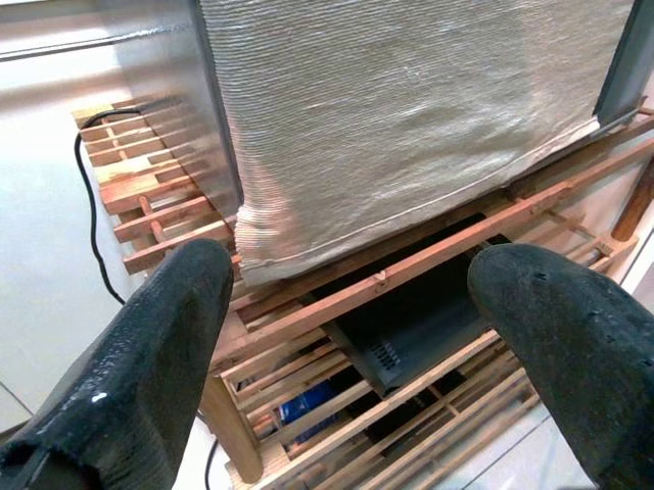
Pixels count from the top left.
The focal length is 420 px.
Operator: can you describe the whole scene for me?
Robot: two dark gripper fingers reach in from the bottom corners toward a slatted wooden rack. a ribbed, beige cloth hangs over something boxy on top, and a black box sits on the slats below. the floor and wall around it are pale, and a black cable runs down on the left.
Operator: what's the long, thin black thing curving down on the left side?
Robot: it's a black cable.
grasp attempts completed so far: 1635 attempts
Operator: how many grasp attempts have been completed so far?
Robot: 1635 grasp attempts have been completed so far.
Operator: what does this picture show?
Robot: a robot gripper's view of a wooden slatted rack with a cloth-covered object on top and a black box underneath.
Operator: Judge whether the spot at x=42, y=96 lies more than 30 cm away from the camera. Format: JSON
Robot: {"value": true}
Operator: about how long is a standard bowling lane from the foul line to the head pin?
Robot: 60 feet, about 18.3 metres
